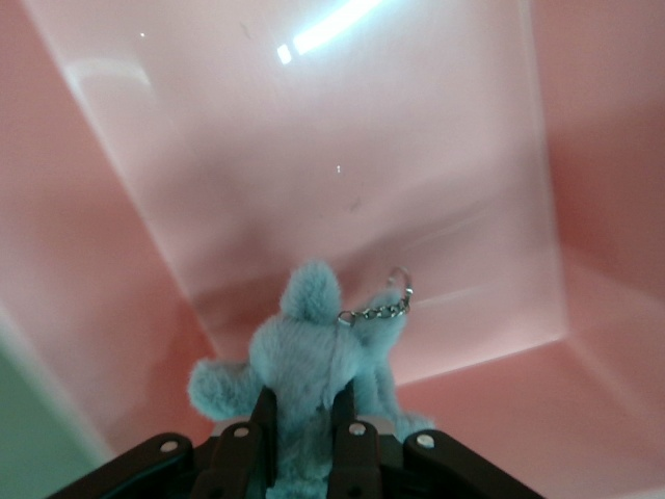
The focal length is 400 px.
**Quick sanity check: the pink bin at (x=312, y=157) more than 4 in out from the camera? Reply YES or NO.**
YES

